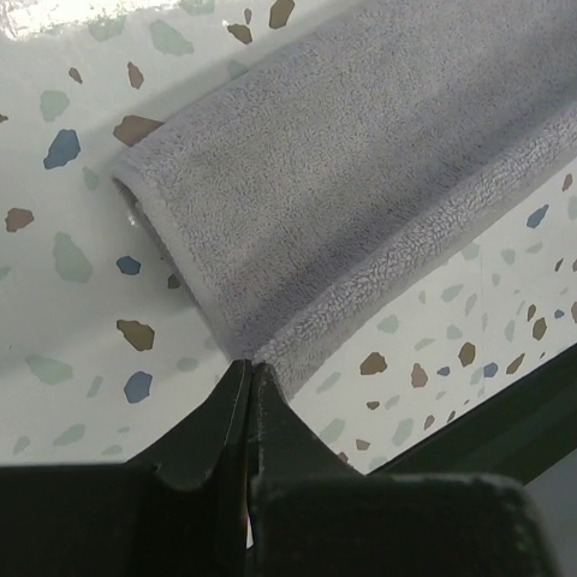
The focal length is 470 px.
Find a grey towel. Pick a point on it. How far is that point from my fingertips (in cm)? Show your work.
Where the fingertips would meet: pixel (252, 369), depth: about 14.8 cm
Grey towel: pixel (301, 192), depth: about 18.4 cm
Ahead = object depth - fingertip depth = 18.4 - 14.8 = 3.6 cm
Right of the fingertips: about 1.7 cm
Down from the fingertips: about -6.3 cm
Distance = sqrt(ahead^2 + right^2 + down^2) = sqrt(3.6^2 + 1.7^2 + (-6.3)^2) = 7.5 cm
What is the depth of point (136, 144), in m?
0.174
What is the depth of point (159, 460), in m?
0.073
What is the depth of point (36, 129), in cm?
15.9
